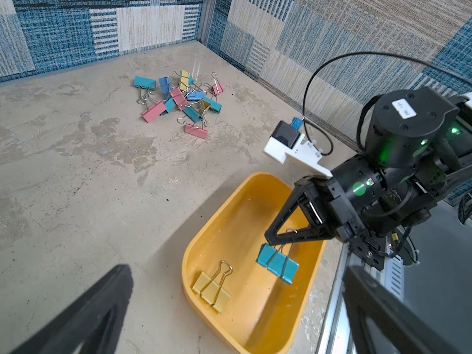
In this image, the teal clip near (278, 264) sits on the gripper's right.
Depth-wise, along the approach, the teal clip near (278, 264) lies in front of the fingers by 12.8 cm.
